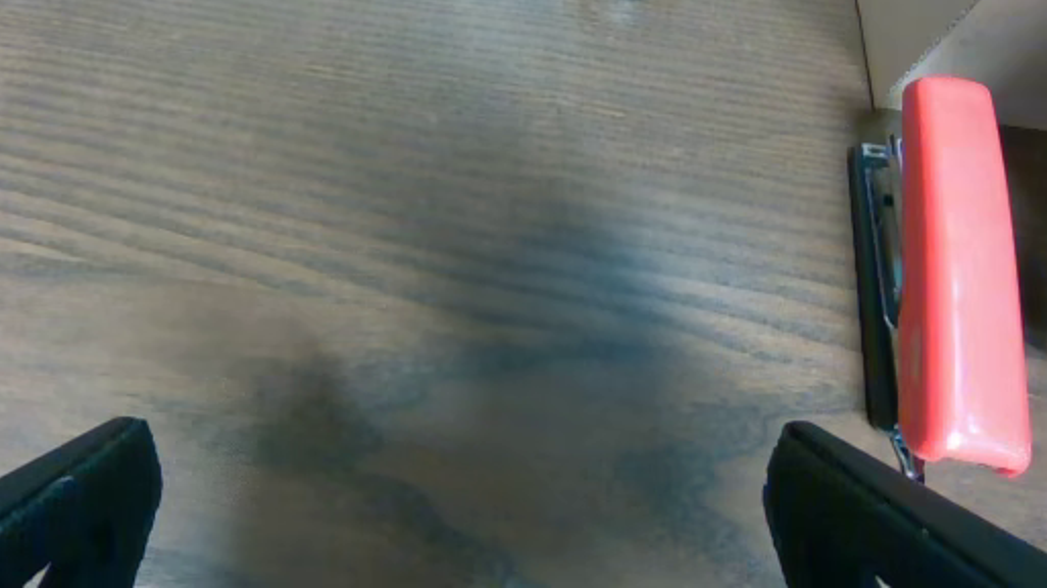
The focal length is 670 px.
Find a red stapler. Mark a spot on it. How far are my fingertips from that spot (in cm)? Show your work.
Where the fingertips would meet: pixel (451, 456), depth ≈ 9.5 cm
Red stapler: pixel (931, 207), depth ≈ 16.4 cm
Ahead = object depth - fingertip depth = 16.4 - 9.5 = 6.9 cm
Right of the fingertips ≈ 11.9 cm
Down from the fingertips ≈ -3.7 cm
Straight-line distance = √(ahead² + right² + down²) = √(6.9² + 11.9² + (-3.7)²) = 14.2 cm
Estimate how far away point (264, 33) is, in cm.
23.2
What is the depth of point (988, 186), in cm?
16.4
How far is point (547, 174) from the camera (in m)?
0.208
